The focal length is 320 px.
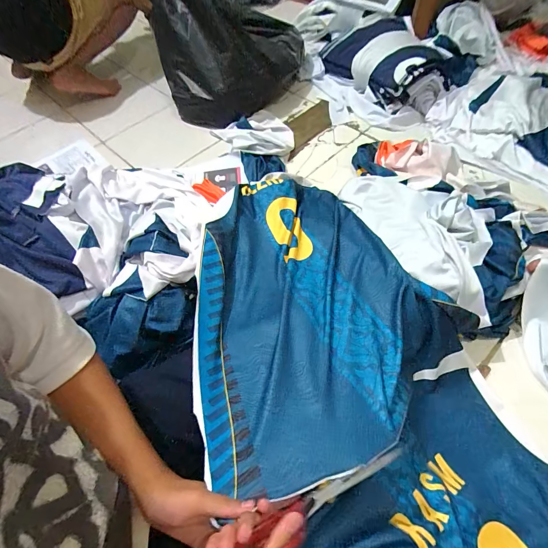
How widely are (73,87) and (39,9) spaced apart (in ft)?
0.74

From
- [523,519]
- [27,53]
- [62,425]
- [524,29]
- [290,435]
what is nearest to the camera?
[62,425]

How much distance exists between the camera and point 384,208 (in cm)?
71.9

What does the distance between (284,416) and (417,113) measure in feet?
3.34

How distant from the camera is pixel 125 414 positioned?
387mm

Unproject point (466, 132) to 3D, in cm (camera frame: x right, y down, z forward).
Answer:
(55.7, -40.9, 91.8)

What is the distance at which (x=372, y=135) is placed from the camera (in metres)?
1.02

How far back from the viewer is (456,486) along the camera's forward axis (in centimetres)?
48.5

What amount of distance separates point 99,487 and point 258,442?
6.88 inches

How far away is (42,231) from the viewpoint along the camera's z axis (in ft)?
2.10

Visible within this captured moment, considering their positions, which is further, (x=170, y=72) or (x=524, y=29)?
(x=524, y=29)

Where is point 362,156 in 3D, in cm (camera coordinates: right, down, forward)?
(24.1, -32.2, 86.8)

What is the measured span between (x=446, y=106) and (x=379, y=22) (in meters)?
0.41

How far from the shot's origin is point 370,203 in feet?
2.43

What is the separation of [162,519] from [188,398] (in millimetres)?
244

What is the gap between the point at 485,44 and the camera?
1.09 meters

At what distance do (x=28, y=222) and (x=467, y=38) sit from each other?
4.601ft

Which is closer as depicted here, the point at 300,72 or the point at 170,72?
the point at 170,72

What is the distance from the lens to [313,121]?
109.3 cm

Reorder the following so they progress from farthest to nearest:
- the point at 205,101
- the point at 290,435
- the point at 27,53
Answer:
1. the point at 27,53
2. the point at 205,101
3. the point at 290,435

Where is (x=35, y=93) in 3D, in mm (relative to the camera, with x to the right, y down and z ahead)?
(-925, -698, 1231)

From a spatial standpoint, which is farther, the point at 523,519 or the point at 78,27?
the point at 78,27

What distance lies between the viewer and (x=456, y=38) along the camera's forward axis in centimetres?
106.8
